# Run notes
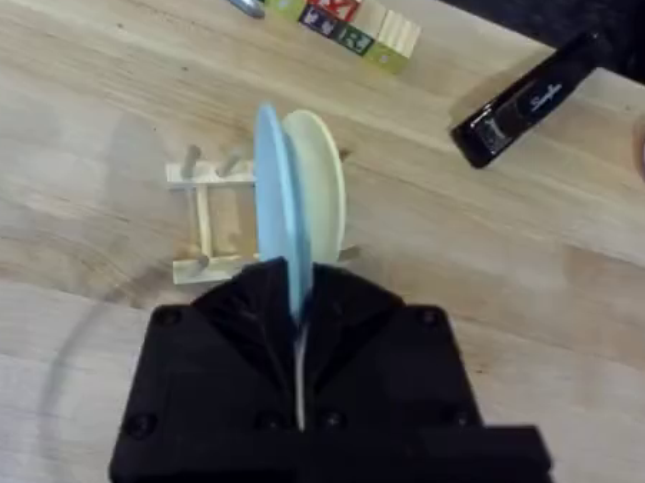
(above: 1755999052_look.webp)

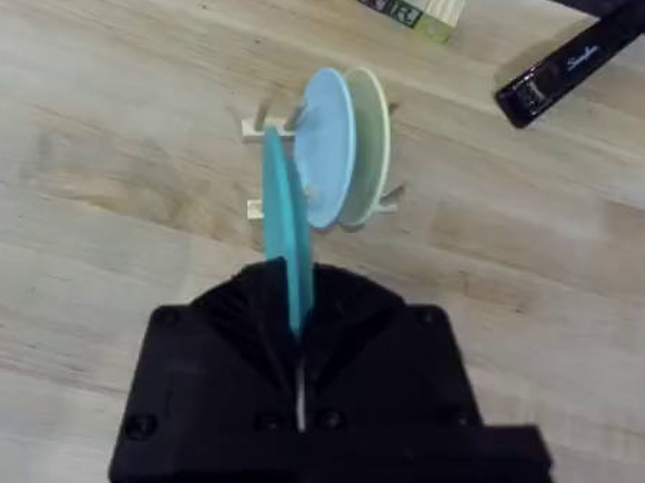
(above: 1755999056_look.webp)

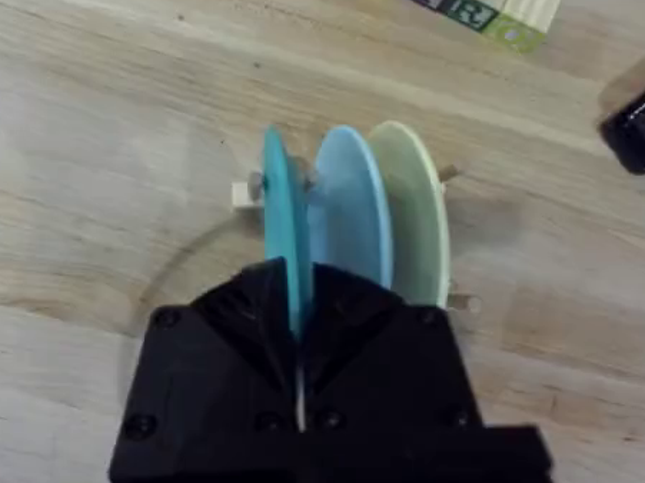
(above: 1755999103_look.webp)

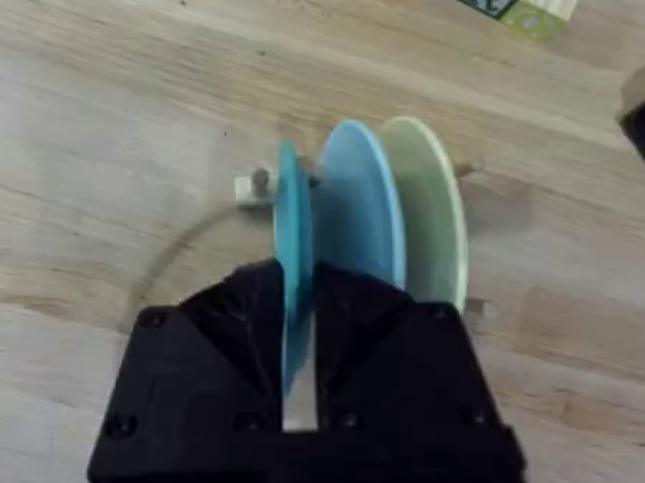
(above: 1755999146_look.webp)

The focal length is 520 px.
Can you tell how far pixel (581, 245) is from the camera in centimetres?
32.6 centimetres
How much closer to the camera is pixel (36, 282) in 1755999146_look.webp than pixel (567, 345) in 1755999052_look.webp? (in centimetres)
17.4 centimetres
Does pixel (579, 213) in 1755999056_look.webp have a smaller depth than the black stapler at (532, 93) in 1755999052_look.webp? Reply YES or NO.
NO
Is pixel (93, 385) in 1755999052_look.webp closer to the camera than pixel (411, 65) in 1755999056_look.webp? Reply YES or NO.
YES
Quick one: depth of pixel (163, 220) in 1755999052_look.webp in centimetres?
36.1 centimetres
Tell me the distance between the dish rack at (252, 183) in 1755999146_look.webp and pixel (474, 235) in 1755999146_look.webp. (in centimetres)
13.5 centimetres
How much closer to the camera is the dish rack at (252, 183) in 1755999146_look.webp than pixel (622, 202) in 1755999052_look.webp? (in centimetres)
21.3 centimetres
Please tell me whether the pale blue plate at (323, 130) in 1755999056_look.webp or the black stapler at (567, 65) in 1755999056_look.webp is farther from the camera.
The black stapler
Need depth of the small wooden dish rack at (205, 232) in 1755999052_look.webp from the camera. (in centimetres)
36.1 centimetres
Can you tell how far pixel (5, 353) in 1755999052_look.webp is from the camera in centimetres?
31.8 centimetres
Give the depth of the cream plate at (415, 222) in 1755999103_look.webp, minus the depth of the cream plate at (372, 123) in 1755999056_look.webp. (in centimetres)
-12.8 centimetres
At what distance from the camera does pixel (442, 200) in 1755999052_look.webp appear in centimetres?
43.6 centimetres
